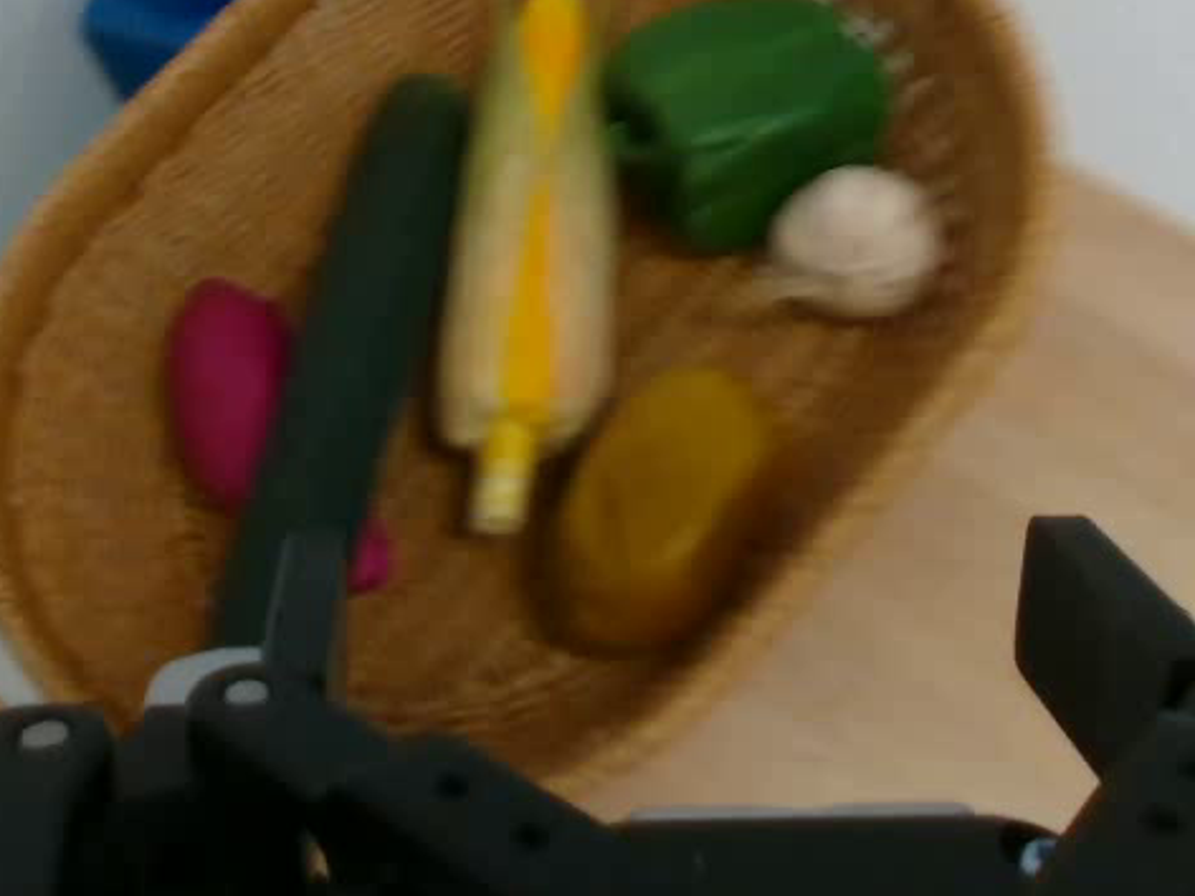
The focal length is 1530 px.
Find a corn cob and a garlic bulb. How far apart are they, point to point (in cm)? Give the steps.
Corn cob: pixel (530, 274), depth ≈ 47.6 cm
Garlic bulb: pixel (849, 239), depth ≈ 47.3 cm
Gap in the image plane ≈ 9.8 cm
Depth gap = 47.6 - 47.3 = 0.3 cm
Distance = sqrt(gap in the image plane^2 + depth gap^2) = sqrt(9.8^2 + 0.3^2) = 9.8 cm
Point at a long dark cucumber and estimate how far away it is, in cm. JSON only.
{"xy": [353, 345], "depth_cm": 46.0}
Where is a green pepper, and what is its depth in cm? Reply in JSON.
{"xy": [743, 110], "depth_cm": 47.6}
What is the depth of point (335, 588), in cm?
16.4
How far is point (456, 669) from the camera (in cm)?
48.2
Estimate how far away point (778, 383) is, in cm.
50.4
